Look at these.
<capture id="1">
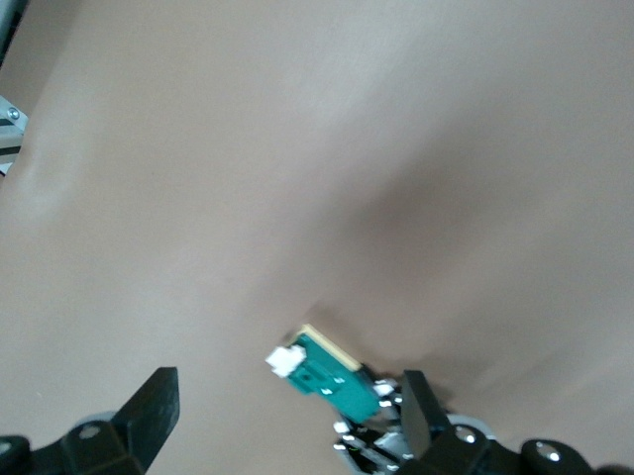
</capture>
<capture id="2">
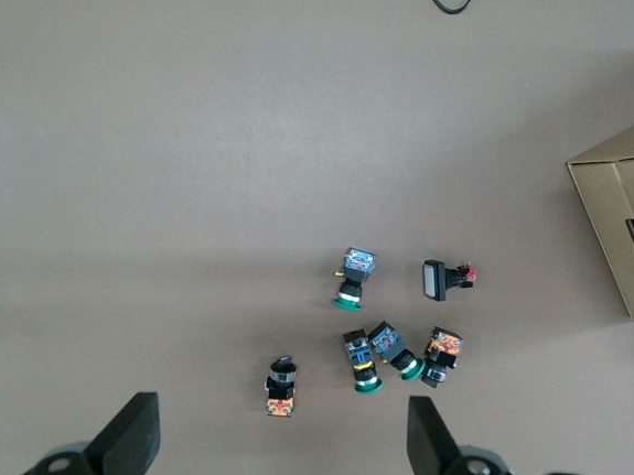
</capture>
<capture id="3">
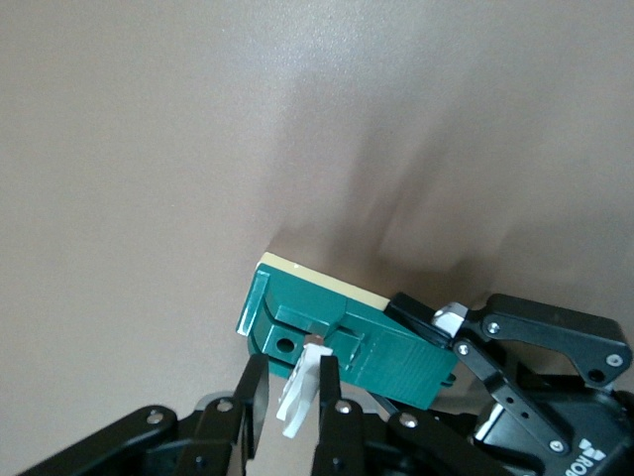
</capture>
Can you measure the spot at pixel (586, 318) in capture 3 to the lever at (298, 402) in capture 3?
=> The distance separating the spot at pixel (586, 318) in capture 3 and the lever at (298, 402) in capture 3 is roughly 13.9 cm.
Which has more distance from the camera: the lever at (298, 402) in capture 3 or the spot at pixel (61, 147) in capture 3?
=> Checking the spot at pixel (61, 147) in capture 3 against the lever at (298, 402) in capture 3, the farther from the camera turns out to be the spot at pixel (61, 147) in capture 3.
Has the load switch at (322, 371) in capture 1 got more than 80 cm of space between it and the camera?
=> nope
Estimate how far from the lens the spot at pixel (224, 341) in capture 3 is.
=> The spot at pixel (224, 341) in capture 3 appears at a camera distance of 24.6 cm.
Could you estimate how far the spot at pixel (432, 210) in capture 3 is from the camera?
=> As far as I can tell, the spot at pixel (432, 210) in capture 3 is 20.4 cm from the camera.
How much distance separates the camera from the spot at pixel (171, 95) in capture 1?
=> As far as I can tell, the spot at pixel (171, 95) in capture 1 is 36.3 cm from the camera.
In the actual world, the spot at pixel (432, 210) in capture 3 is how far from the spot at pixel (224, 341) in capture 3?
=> The actual distance between the spot at pixel (432, 210) in capture 3 and the spot at pixel (224, 341) in capture 3 is close to 15.2 cm.
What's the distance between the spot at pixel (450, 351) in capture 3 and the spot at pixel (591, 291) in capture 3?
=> The spot at pixel (450, 351) in capture 3 and the spot at pixel (591, 291) in capture 3 sit about 8.6 cm from each other.
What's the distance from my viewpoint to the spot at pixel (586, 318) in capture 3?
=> Looking through the camera, the spot at pixel (586, 318) in capture 3 is about 17.7 cm away.
